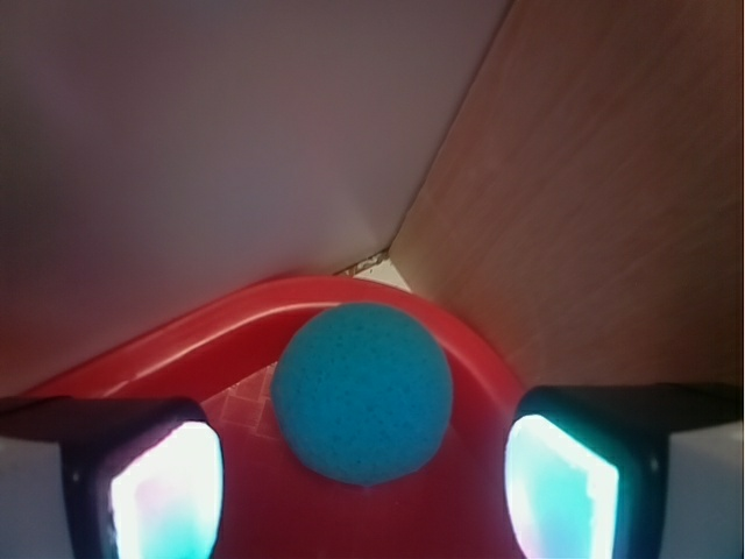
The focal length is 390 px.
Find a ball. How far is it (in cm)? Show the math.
Position in the image: (363, 383)
Edges: (334, 307), (391, 478)
Span in pixels = √((391 - 334)² + (478 - 307)²) = 180 px
Actual span ≈ 4.0 cm
Distance = focal length × actual span / span in pixels = 390 × 4.0 / 180 = 8.7 cm
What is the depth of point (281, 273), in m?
0.116
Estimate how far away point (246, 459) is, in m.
0.102
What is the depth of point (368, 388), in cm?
8.1
